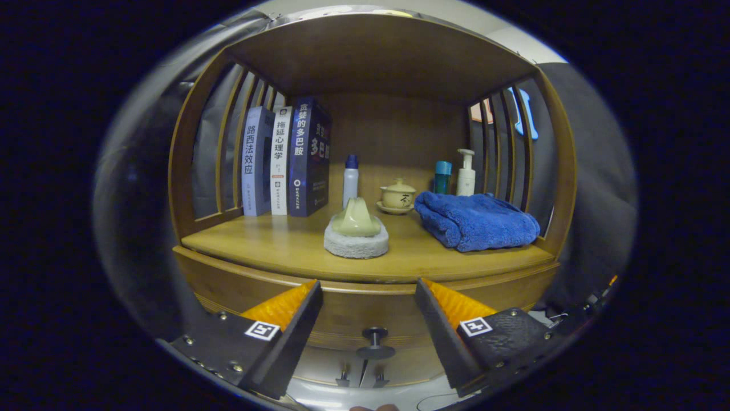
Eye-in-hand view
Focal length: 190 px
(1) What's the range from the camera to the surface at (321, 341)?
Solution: 151 mm or so.
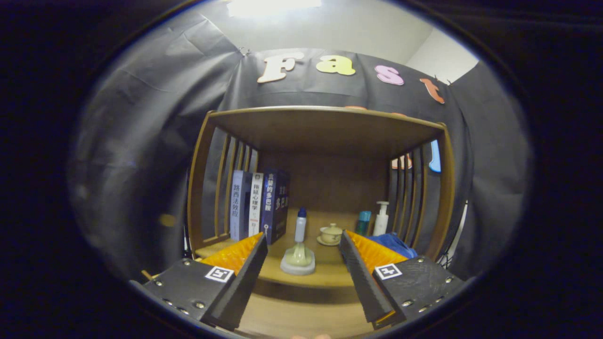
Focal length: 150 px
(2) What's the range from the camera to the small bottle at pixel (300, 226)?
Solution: 475 mm or so.
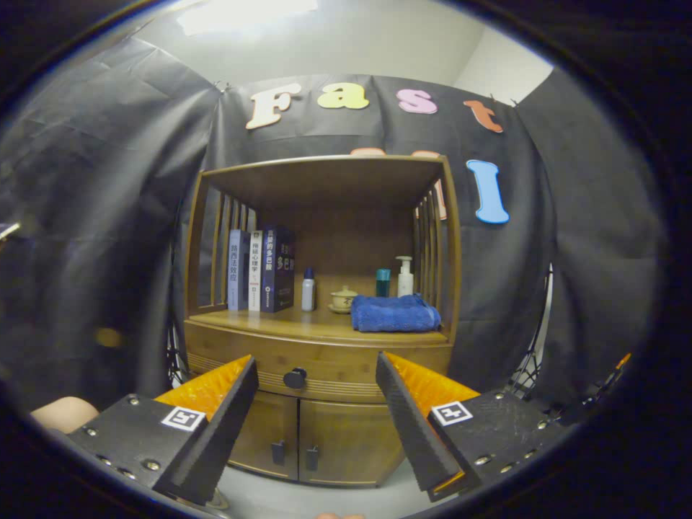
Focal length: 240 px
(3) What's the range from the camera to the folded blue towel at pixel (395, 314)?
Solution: 440 mm or so.
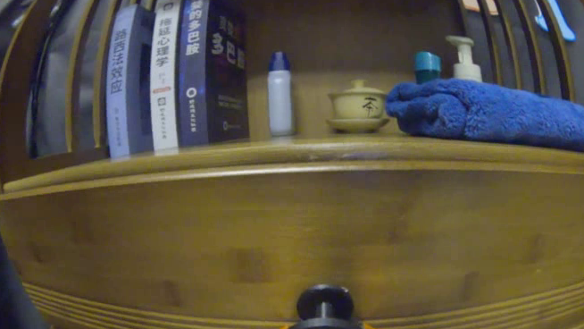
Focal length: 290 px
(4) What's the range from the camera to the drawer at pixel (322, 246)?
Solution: 122 mm or so.
